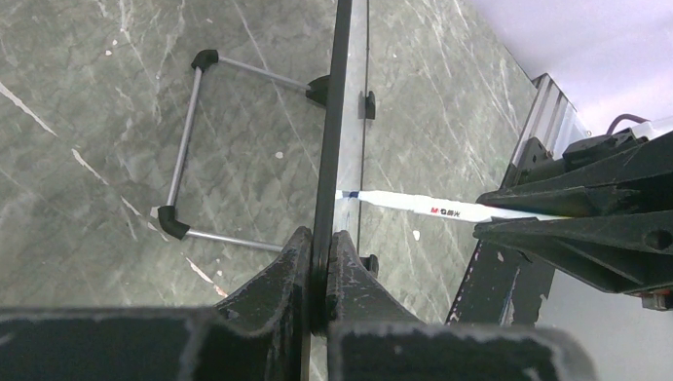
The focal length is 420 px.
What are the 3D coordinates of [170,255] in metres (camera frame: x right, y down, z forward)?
(-0.110, 0.043, 0.280)

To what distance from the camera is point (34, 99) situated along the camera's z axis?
0.865 ft

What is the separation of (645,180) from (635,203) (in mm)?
14

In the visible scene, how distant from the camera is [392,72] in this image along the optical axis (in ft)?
1.582

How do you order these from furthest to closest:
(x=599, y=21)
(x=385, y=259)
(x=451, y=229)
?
(x=599, y=21) → (x=451, y=229) → (x=385, y=259)

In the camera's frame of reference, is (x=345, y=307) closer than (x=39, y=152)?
Yes

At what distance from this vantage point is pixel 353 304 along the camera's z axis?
0.273ft

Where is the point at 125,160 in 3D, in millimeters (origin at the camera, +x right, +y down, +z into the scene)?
(-142, -20, 283)

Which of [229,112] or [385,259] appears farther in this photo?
[385,259]

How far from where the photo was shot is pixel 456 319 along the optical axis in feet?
1.345

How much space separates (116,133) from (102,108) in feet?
0.063

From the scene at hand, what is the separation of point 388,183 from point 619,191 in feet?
0.805

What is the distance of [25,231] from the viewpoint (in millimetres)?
240

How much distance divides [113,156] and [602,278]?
11.81 inches

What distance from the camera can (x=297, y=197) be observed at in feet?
1.155

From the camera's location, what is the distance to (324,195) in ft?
0.440

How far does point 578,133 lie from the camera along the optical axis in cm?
72.2

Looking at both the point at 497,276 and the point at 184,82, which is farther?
the point at 497,276

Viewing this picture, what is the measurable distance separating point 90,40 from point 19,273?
0.539ft

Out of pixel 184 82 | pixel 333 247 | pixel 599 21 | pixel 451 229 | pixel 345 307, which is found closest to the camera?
pixel 345 307

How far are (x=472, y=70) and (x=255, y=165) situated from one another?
390mm

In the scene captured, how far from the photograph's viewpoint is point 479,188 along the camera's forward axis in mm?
506

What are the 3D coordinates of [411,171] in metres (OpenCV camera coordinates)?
(0.080, -0.021, 0.444)
